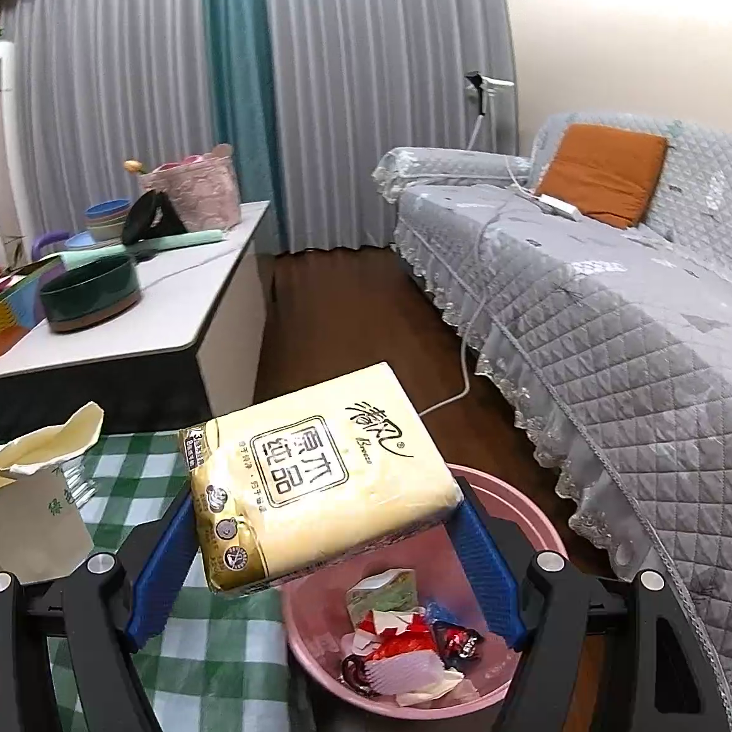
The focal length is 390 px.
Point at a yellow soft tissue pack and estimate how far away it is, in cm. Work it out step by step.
Location: (319, 475)
Edges: (196, 518), (429, 437)
Size in pixels = sqrt((429 - 196)^2 + (518 - 437)^2) = 247 px
Physical size: about 6.9 cm
Depth = focal length * physical size / size in pixels = 390 * 6.9 / 247 = 10.9 cm
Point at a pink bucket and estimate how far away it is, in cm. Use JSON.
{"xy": [316, 616], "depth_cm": 37.5}
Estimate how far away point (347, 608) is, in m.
0.436
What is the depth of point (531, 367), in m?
0.641
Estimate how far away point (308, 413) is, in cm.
11.4
